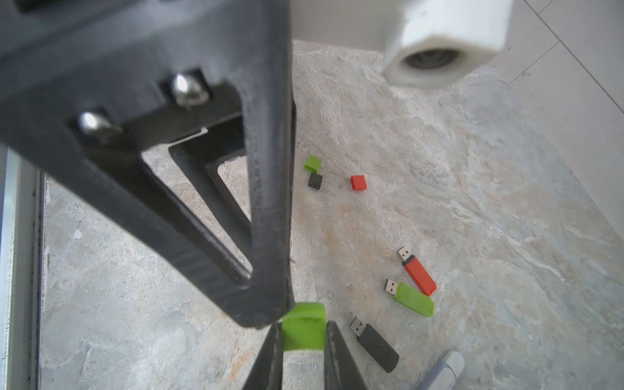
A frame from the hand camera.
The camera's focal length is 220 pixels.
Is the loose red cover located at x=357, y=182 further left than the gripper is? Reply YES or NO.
NO
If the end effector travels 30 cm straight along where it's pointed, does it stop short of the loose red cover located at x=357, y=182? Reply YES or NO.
NO
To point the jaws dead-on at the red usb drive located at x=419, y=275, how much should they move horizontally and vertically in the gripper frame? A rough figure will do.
Right: 13 cm, down: 9 cm
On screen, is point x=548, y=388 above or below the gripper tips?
Below
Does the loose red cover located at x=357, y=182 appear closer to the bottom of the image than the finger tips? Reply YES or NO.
NO
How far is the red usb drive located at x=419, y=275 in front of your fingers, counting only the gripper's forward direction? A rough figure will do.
12 cm
